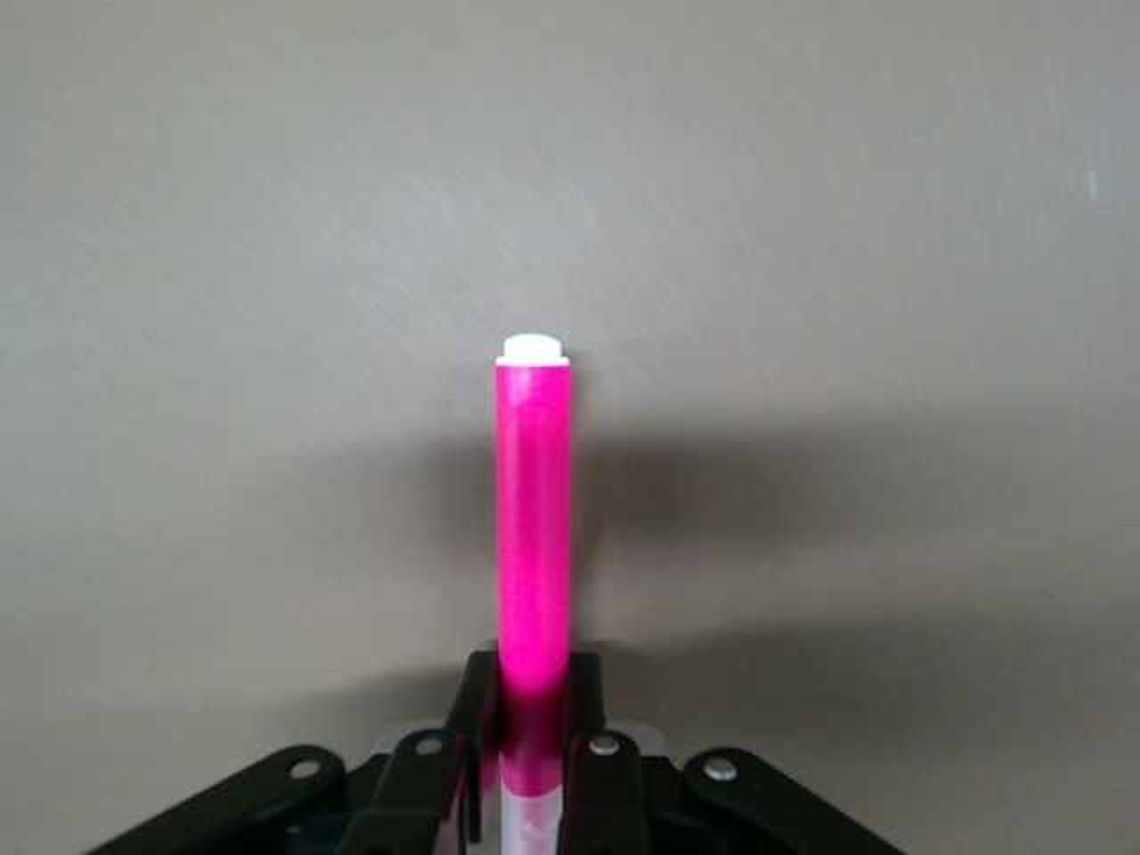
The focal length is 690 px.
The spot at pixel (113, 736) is 0 millimetres above the table.
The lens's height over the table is 156 millimetres.
